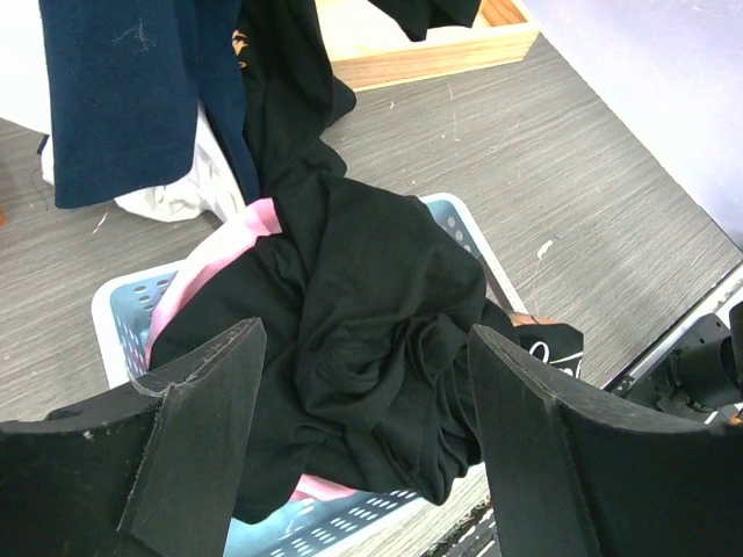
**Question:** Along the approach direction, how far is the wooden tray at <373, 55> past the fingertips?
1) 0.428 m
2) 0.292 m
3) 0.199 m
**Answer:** 1

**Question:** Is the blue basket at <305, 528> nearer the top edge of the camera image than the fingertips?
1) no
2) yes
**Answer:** 1

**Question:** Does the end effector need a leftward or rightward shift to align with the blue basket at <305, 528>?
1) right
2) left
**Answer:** 2

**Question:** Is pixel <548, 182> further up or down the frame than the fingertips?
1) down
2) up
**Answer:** 2

